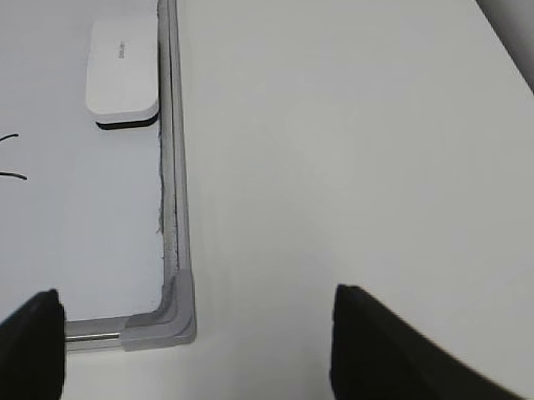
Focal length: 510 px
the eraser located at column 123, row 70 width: 63 mm
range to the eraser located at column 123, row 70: 438 mm
